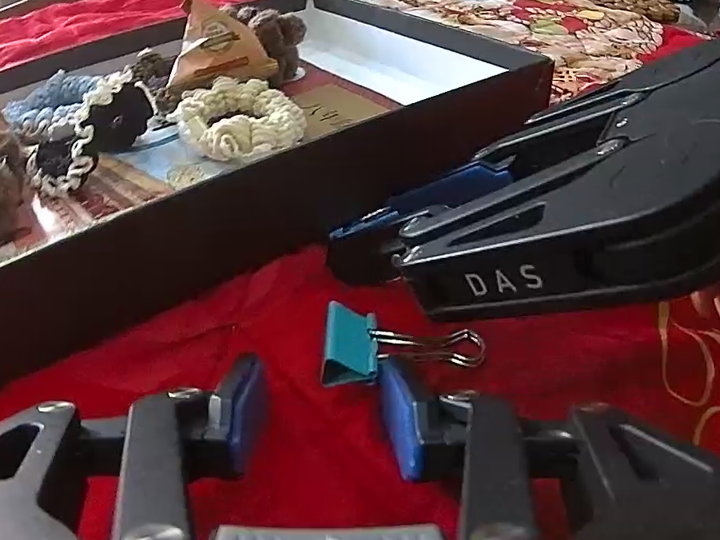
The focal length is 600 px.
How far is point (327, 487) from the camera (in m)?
0.14
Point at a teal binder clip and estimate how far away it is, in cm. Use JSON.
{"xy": [356, 345], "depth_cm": 17.6}
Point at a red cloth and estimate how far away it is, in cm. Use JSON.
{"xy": [334, 442], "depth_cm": 15.4}
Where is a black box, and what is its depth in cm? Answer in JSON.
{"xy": [338, 176], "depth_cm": 22.1}
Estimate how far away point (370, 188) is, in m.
0.23
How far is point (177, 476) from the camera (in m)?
0.08
